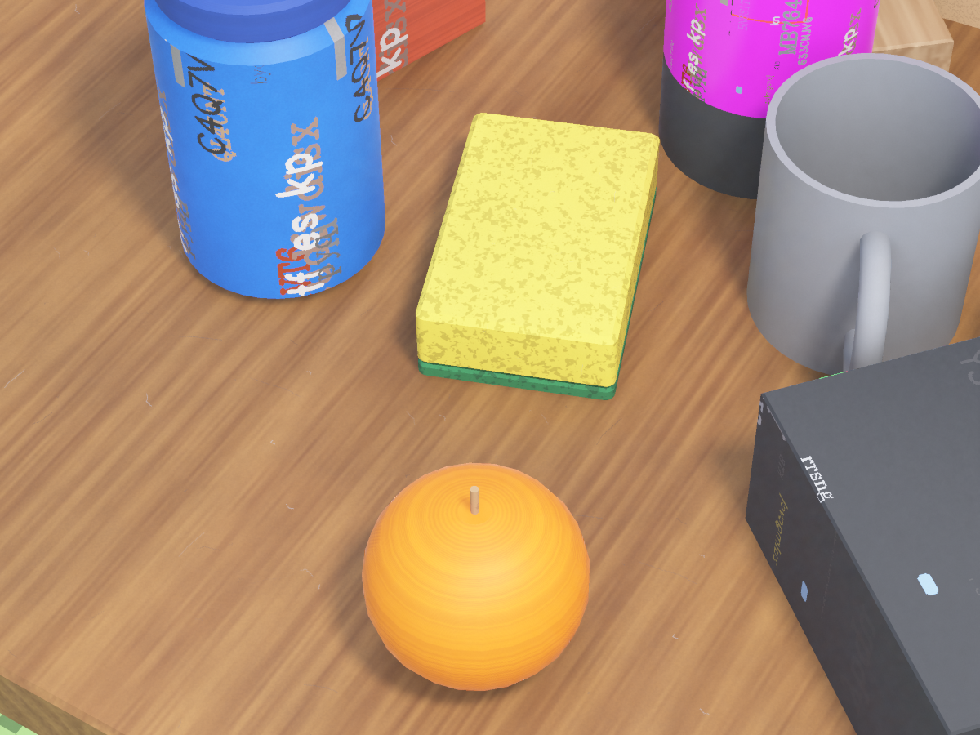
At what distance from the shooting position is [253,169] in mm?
737

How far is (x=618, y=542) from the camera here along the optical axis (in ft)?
2.352

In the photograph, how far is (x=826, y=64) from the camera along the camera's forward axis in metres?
0.749

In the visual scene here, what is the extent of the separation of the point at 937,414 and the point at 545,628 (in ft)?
0.445

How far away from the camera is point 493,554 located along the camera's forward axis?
0.638 m

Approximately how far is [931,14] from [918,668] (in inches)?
13.29

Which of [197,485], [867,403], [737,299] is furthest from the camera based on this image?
[737,299]

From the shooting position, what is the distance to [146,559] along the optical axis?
28.10 inches

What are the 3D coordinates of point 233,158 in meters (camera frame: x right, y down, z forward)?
(-0.085, -0.069, 0.735)

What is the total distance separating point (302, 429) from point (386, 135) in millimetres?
149

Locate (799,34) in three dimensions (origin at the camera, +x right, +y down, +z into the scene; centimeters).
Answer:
(10.7, -11.5, 76.5)

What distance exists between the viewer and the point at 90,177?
2.736 ft

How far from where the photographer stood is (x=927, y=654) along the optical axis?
61.1 cm

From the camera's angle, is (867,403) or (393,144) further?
(393,144)

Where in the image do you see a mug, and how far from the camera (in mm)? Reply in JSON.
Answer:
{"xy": [862, 242], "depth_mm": 709}

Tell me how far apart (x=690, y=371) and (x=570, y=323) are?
52 millimetres

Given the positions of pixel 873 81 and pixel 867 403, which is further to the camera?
pixel 873 81

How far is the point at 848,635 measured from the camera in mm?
652
